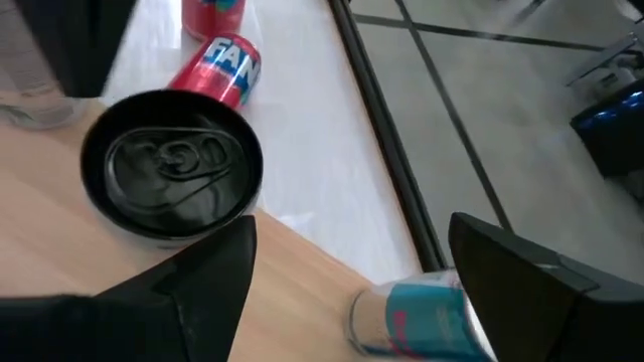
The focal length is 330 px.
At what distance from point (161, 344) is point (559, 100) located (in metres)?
2.945

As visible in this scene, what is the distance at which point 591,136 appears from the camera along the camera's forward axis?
7.401 ft

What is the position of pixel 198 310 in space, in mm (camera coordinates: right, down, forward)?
(-26, 28, 68)

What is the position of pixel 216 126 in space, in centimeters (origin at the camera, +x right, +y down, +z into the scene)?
(-4.0, -2.0, 12.2)

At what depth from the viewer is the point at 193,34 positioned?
365mm

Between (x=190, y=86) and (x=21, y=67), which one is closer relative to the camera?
(x=21, y=67)

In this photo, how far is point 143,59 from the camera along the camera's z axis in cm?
34.3

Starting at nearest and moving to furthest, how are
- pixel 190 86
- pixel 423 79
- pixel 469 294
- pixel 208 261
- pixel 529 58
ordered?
pixel 208 261 → pixel 469 294 → pixel 190 86 → pixel 423 79 → pixel 529 58

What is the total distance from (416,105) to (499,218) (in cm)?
71.8

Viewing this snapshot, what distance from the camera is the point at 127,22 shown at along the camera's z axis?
109 millimetres

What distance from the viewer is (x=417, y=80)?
1.826 meters

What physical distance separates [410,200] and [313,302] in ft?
0.572

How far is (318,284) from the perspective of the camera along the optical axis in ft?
0.874

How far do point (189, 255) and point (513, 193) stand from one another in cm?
197.2

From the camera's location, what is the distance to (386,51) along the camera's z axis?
1.836 meters

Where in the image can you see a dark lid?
(172, 166)

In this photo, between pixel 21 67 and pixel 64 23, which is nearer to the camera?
pixel 64 23

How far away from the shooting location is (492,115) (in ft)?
6.399
